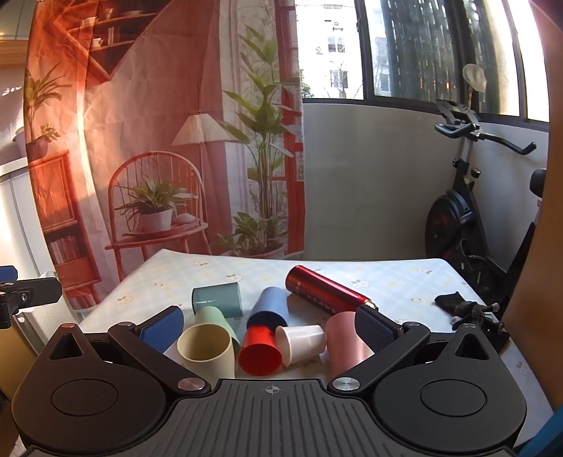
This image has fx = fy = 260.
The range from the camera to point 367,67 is 50in.
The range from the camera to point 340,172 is 60in.
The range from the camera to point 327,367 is 15in.
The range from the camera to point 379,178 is 58in.
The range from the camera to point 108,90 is 29in.
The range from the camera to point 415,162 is 55in.
